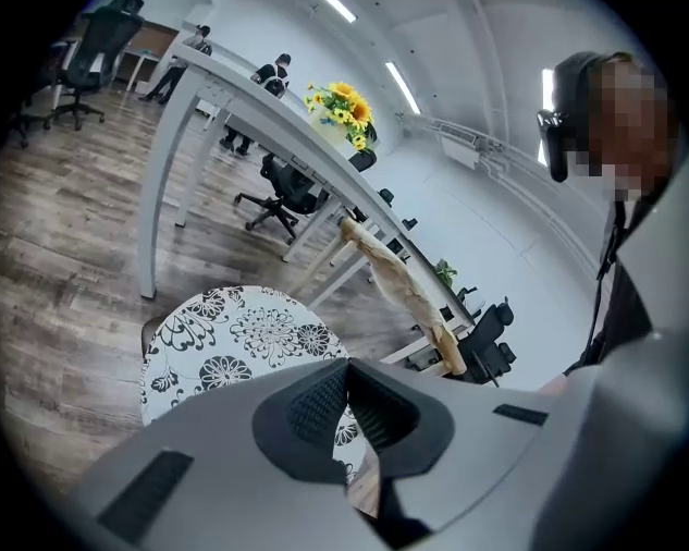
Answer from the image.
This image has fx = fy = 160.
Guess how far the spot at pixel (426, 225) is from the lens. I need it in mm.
3341 millimeters.

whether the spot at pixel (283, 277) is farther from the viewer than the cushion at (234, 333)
Yes.

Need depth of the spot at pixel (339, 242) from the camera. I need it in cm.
36.9 centimeters.

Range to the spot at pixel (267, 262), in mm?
1100 millimeters.

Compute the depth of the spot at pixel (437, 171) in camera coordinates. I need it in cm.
337.2 centimeters.

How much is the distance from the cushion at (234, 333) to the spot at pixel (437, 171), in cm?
476.4 centimeters.

